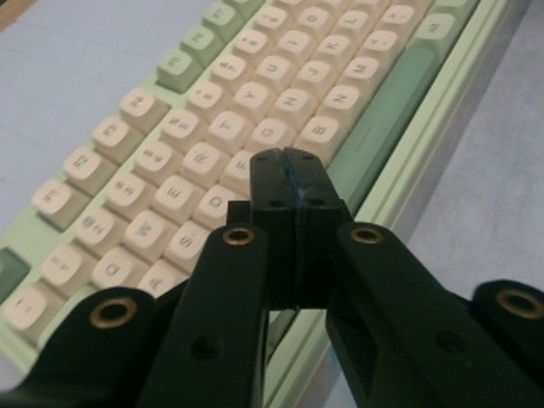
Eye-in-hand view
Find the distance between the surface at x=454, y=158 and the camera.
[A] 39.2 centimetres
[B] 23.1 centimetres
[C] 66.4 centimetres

B

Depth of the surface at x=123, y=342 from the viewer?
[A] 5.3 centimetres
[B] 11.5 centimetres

A

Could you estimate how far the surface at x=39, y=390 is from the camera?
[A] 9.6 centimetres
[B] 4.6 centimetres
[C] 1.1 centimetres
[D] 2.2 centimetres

B

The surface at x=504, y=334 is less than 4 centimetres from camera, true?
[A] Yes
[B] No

B

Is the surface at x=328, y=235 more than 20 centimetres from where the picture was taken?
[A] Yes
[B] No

B

